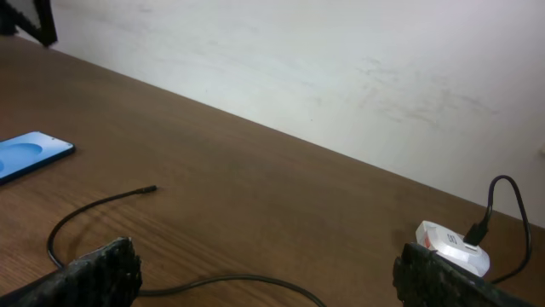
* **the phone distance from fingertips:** 0.426 m
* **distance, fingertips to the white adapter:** 0.322 m
